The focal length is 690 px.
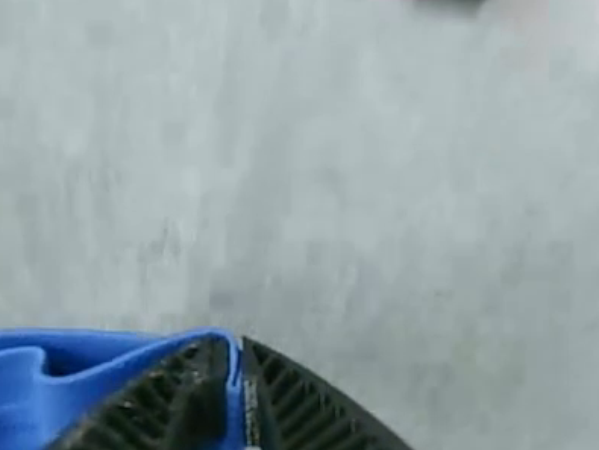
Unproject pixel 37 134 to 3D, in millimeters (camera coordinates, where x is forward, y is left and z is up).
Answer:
(277, 106, 37)

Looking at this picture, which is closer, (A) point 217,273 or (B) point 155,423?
(B) point 155,423

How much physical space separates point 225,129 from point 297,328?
0.090m

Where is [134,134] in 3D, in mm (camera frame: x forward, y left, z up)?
(285, 69, 38)

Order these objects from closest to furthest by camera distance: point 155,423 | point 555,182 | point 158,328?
point 155,423
point 158,328
point 555,182

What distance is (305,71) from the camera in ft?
1.022

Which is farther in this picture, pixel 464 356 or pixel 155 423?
pixel 464 356

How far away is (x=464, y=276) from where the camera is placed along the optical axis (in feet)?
0.954

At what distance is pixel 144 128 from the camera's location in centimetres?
28.7

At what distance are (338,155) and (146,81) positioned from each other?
0.088 meters

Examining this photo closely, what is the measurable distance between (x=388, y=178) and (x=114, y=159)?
0.380 ft

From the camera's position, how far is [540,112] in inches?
12.89

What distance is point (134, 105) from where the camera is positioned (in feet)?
0.952

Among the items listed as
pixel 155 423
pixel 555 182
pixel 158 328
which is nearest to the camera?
pixel 155 423

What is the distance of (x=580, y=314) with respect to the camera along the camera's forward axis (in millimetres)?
295

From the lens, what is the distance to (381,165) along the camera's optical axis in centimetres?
30.2

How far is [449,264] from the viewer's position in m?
0.291

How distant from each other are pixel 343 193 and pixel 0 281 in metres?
0.140

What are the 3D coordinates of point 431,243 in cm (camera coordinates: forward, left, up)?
(29.3, -5.6, -0.8)

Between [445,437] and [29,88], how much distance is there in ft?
0.714

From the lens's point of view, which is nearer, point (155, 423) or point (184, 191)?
point (155, 423)

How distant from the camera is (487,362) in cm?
27.9

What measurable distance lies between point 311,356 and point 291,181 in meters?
0.075
